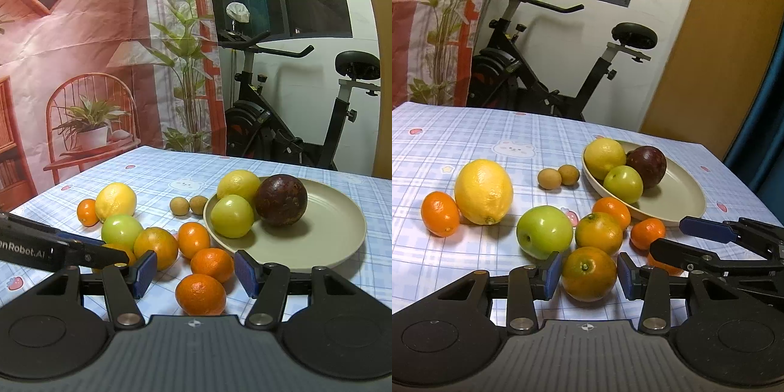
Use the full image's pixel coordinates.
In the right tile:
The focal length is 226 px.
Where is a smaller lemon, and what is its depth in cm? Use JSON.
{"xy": [604, 158], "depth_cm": 26.8}
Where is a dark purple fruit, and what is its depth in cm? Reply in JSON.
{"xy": [647, 166], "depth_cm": 27.6}
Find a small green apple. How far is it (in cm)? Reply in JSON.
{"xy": [623, 183], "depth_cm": 24.5}
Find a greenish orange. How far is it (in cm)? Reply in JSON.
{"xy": [589, 273], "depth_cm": 13.2}
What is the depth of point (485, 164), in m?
0.180
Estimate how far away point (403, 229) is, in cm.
15.7
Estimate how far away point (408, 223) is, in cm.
16.3
